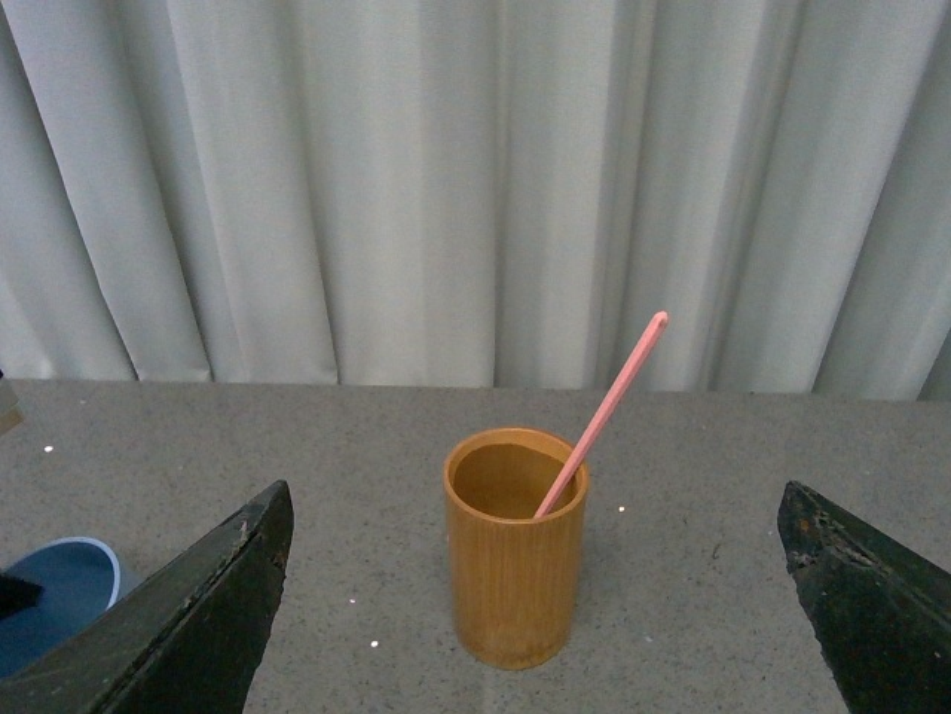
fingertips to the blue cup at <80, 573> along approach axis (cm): 15.2
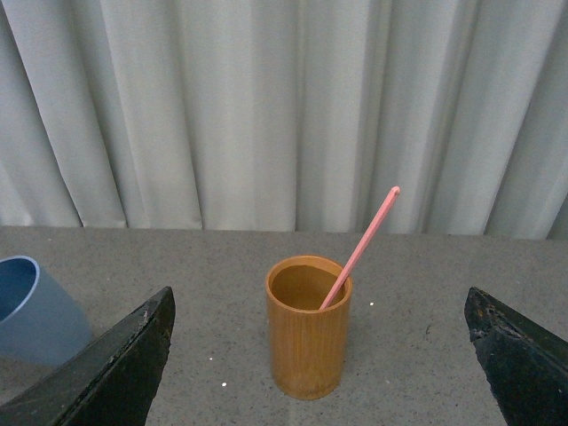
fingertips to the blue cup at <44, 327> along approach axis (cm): 15.6
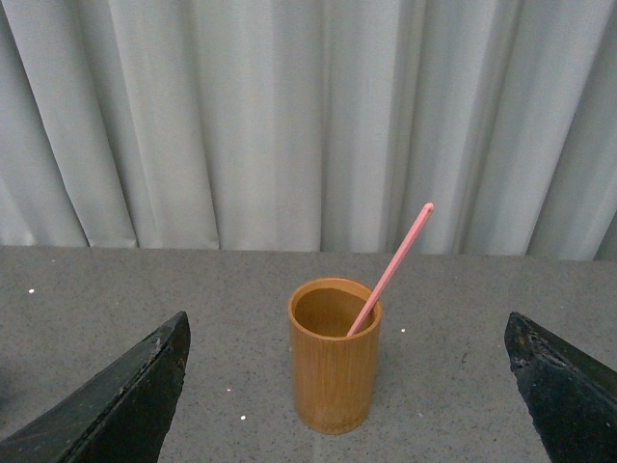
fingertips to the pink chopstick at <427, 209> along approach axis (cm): 18.9
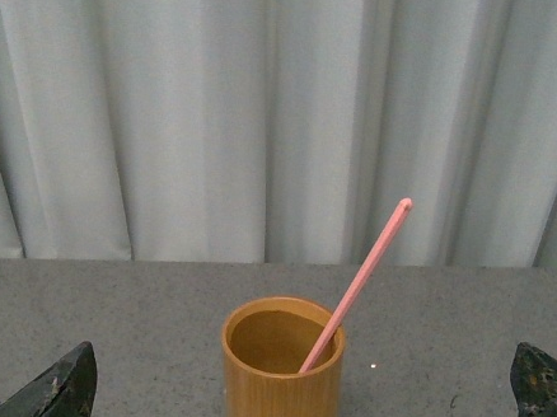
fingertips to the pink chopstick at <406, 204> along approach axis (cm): 18.6
